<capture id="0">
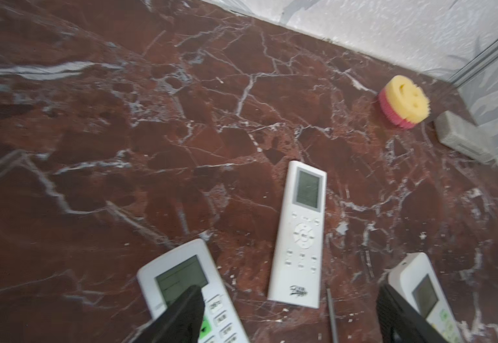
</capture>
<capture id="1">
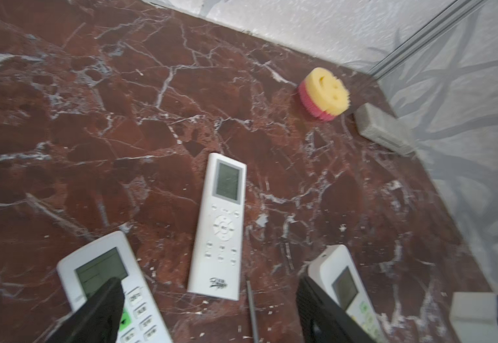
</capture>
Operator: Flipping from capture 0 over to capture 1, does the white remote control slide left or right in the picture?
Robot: left
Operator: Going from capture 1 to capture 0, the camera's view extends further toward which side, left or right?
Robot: left
